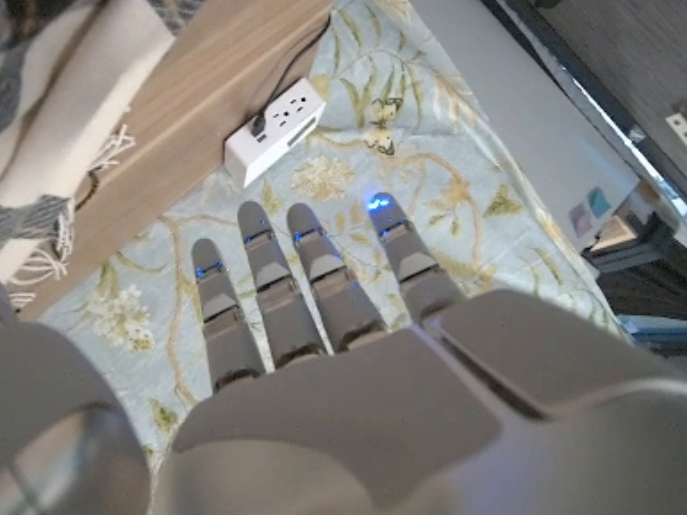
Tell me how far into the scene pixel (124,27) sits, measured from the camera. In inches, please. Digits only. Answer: 7.5
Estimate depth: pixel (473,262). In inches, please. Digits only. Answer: 24.8
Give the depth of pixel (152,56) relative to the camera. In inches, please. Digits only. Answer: 8.5
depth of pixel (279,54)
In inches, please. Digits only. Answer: 16.7
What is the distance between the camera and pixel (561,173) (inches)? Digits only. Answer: 59.8
